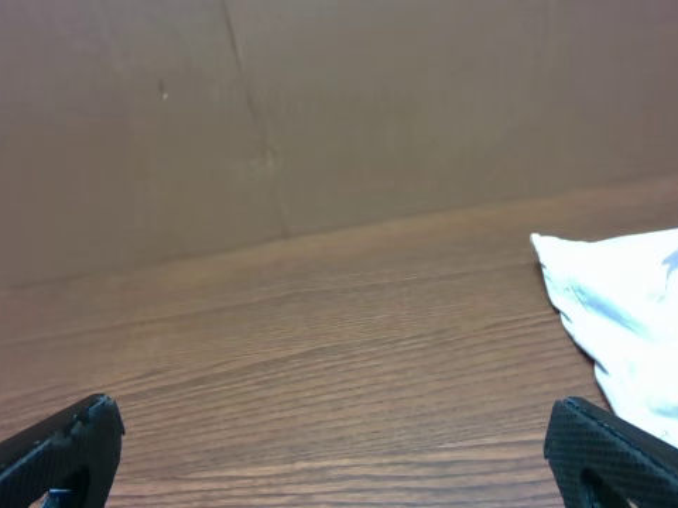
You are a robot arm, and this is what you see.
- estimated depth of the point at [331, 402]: 351 mm
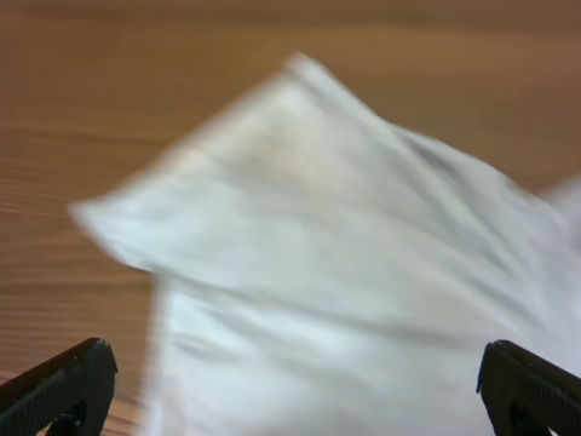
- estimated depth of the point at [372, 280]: 295 mm
